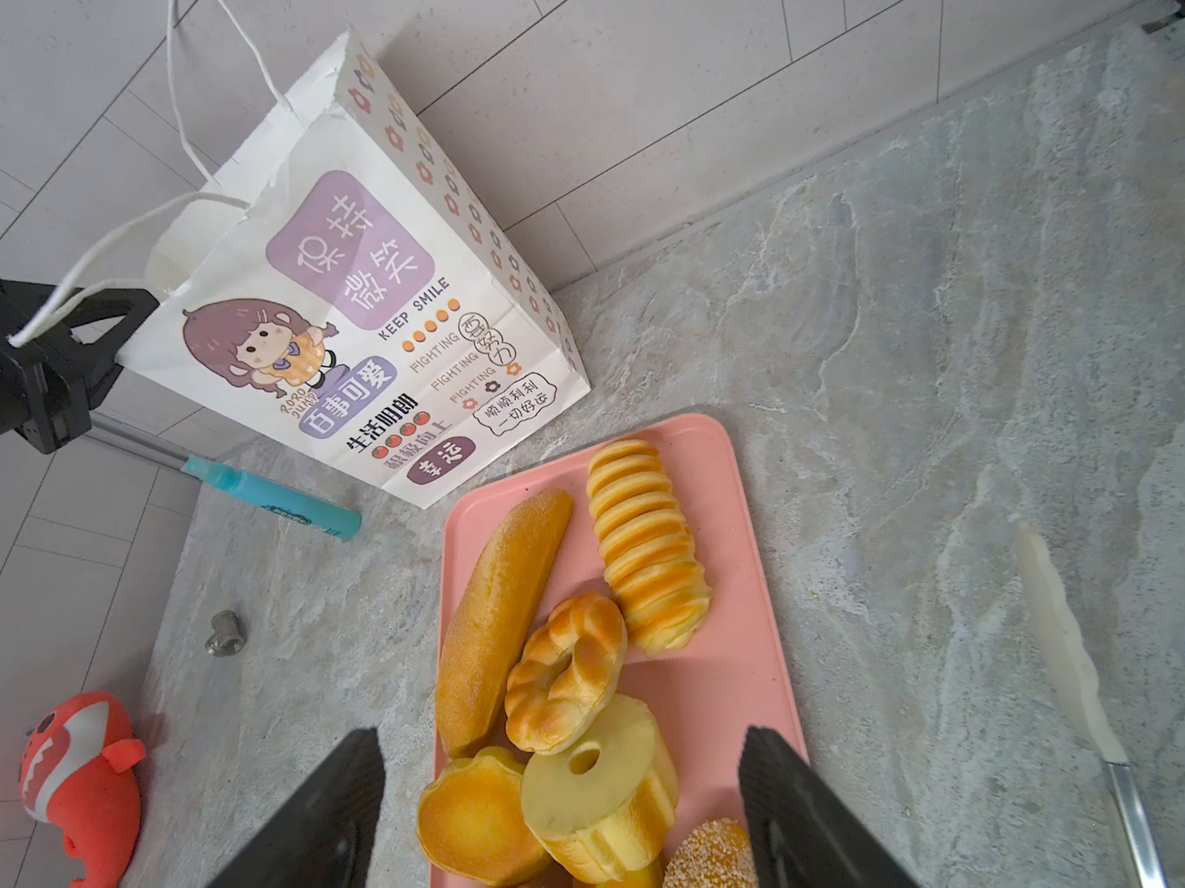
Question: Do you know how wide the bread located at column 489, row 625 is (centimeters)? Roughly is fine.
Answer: Looks like 5 centimeters.

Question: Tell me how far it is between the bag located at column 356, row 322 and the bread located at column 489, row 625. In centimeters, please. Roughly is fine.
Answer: About 22 centimeters apart.

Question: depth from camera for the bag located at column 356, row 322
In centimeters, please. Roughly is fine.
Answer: Around 34 centimeters.

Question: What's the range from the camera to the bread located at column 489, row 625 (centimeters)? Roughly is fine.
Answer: 37 centimeters or so.

